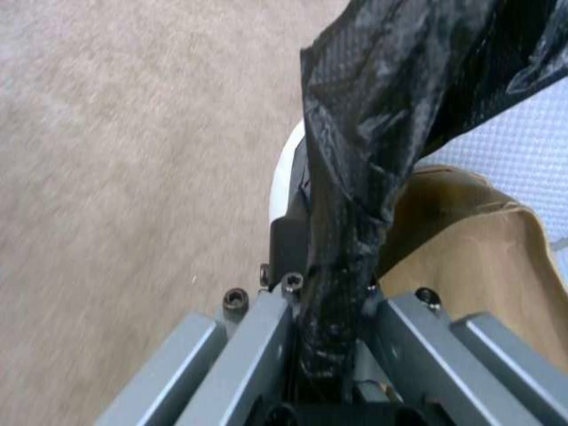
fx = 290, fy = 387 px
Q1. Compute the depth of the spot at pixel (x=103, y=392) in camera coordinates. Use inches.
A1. 14.9 inches

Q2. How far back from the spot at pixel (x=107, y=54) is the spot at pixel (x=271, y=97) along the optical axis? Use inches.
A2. 6.7 inches

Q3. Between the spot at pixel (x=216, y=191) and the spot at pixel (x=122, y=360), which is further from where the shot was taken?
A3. the spot at pixel (x=216, y=191)

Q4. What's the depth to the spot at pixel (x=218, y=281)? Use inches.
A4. 19.9 inches

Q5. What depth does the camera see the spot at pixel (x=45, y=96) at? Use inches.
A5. 19.7 inches

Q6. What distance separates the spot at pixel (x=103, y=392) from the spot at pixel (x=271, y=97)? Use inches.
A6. 23.2 inches

